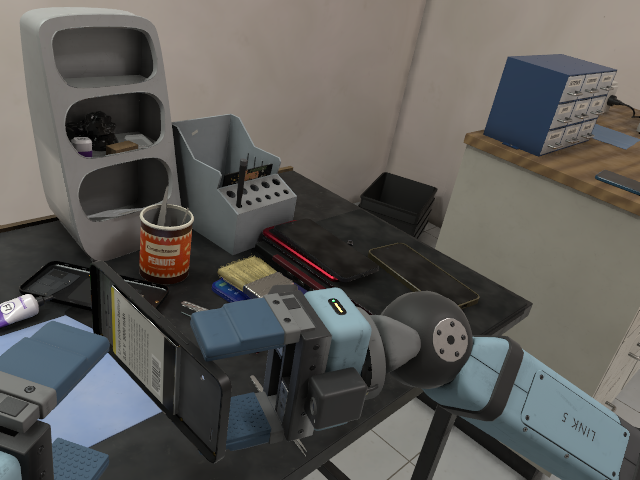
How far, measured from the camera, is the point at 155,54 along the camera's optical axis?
2.727 ft

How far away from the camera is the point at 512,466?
159.9 centimetres

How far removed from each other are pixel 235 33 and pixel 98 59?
48.51 inches

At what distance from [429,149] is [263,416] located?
2518 millimetres

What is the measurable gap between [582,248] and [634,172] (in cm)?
24.6

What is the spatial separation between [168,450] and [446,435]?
0.629m

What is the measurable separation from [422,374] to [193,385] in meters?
0.169

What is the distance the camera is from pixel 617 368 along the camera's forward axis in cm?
147.5

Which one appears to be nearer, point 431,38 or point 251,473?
point 251,473

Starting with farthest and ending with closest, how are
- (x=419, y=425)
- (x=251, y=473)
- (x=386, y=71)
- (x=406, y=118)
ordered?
(x=406, y=118) > (x=386, y=71) > (x=419, y=425) > (x=251, y=473)

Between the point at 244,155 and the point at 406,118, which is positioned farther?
the point at 406,118

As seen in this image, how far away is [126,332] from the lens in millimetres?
423

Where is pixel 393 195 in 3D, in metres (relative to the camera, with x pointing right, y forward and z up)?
(0.355, 2.835, 0.215)

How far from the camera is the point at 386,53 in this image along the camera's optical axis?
8.550ft

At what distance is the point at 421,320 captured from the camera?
43.8cm

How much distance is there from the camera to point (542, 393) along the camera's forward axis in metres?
0.471

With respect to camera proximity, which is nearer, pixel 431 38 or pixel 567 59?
pixel 567 59

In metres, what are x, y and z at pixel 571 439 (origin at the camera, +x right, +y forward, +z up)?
(0.205, 0.477, -0.162)

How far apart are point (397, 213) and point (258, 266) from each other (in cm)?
171.8

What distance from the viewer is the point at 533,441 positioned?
0.467m

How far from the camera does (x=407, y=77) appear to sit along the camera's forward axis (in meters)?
2.802

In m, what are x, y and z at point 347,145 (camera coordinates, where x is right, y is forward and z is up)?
(0.127, 2.705, 0.435)

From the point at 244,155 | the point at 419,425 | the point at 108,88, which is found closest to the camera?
the point at 108,88
